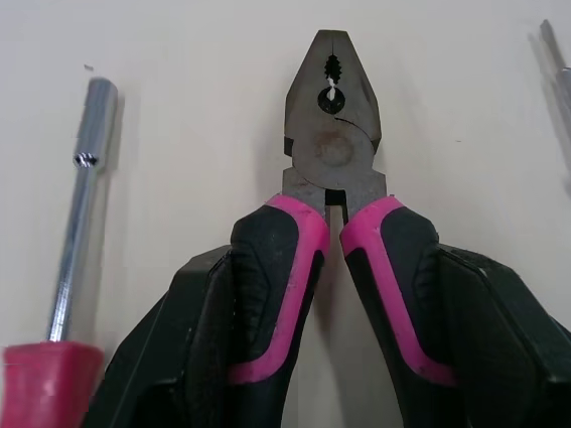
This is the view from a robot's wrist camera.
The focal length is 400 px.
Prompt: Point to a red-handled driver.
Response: x=70, y=230

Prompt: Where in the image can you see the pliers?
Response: x=331, y=129

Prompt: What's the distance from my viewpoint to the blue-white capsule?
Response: Can't see any blue-white capsule

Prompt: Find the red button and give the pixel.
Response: Not visible

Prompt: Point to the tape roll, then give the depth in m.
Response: Tape roll not visible

